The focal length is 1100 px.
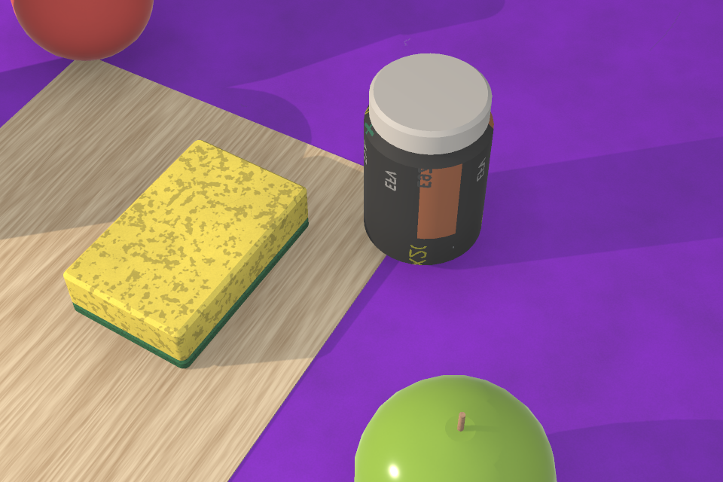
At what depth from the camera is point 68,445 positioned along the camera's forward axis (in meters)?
0.501

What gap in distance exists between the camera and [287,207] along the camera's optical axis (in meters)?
0.555

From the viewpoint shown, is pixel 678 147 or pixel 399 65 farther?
pixel 678 147

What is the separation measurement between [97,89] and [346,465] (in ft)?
0.956

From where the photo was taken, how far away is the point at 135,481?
1.606 feet

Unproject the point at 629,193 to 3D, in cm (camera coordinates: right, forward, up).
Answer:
(14.7, 60.1, 2.6)

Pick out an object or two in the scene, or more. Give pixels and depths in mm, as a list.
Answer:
- jar (426, 157): 506 mm

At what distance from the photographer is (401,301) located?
1.819 ft

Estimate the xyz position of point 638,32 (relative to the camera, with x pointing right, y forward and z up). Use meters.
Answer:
(0.174, 0.689, 0.131)

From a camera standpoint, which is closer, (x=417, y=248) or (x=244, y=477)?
(x=244, y=477)

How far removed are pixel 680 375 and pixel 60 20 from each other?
0.387 m

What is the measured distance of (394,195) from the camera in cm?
52.7

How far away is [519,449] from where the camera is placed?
421 millimetres

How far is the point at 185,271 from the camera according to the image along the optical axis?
528mm

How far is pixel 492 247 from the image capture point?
57.7 centimetres

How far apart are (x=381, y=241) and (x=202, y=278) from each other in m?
0.095

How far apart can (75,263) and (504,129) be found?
0.255 m
